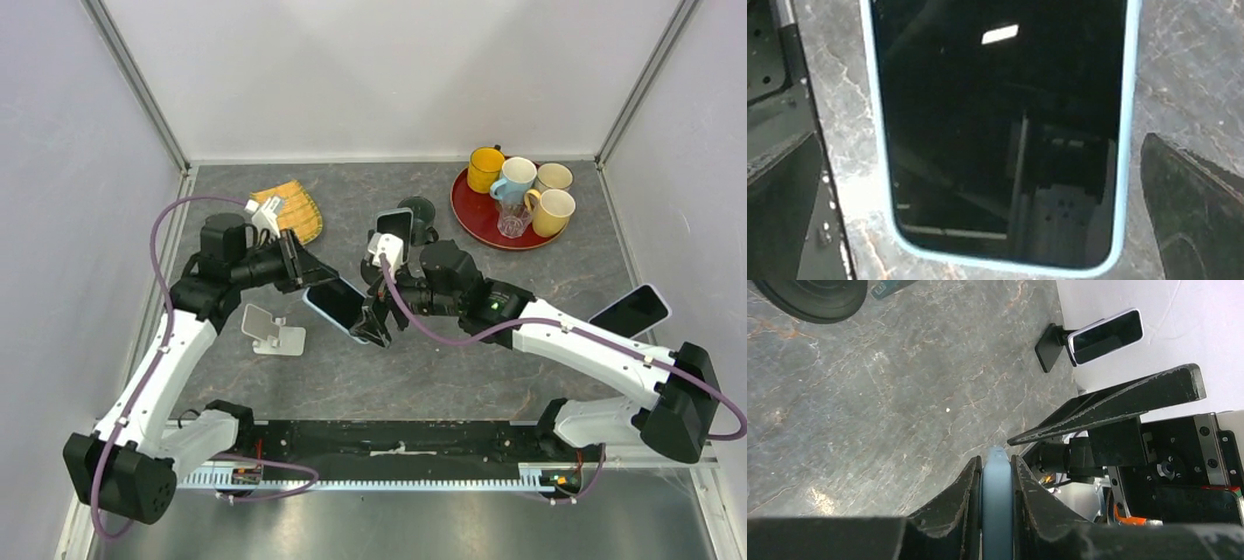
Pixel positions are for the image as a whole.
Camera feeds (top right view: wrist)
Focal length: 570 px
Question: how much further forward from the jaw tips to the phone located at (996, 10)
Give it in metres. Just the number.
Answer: 0.028

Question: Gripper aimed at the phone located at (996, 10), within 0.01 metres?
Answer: No.

